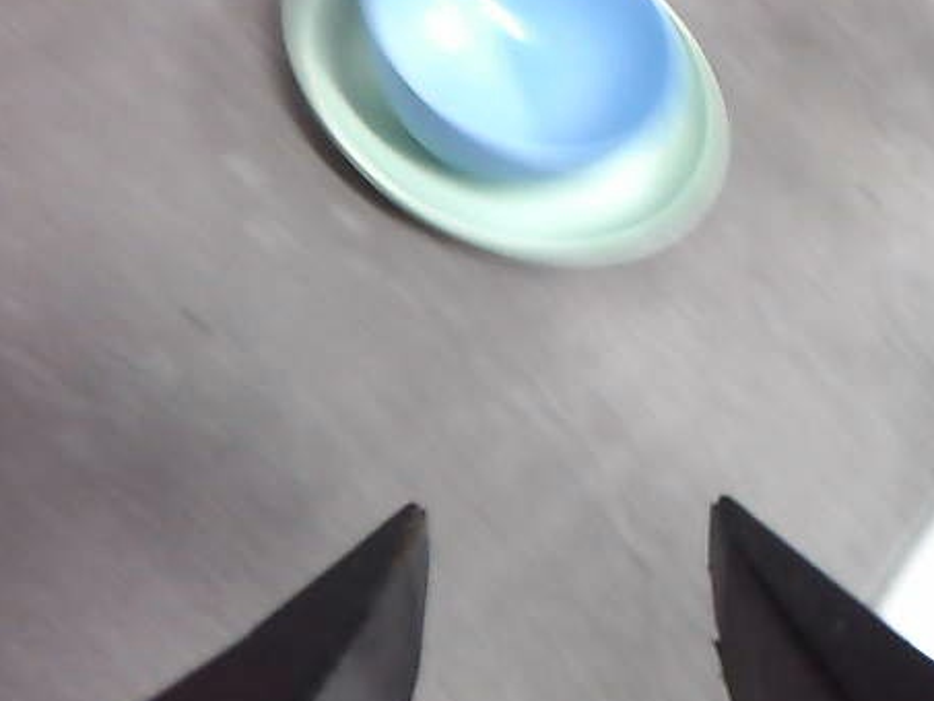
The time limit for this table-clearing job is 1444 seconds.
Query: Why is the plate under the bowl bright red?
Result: It isn't red; it's pale green.
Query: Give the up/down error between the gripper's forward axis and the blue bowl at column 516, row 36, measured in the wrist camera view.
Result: Up 3.4 centimeters
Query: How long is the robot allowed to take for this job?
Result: 1444 seconds
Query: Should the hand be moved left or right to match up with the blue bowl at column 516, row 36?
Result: Left
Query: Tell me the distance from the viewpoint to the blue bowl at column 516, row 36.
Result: 45.8 centimeters
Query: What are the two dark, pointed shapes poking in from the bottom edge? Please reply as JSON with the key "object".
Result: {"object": "gripper fingers"}
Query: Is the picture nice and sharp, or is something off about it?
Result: It is blurry, with streaks across the surface that look like motion blur.
